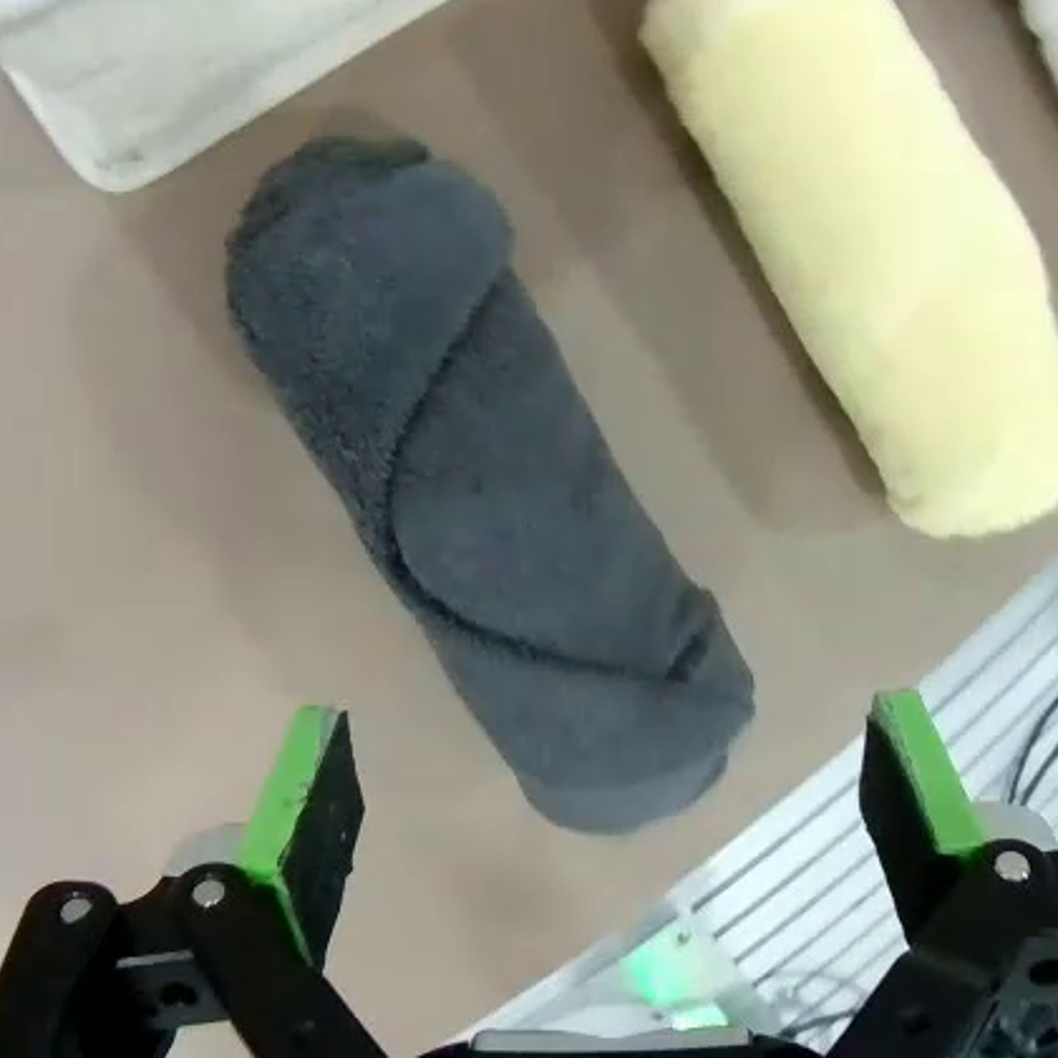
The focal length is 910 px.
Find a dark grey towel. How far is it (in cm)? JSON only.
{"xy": [469, 479], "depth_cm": 22.4}
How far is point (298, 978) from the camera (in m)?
0.082
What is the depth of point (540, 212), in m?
0.292
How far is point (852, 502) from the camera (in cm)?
34.1
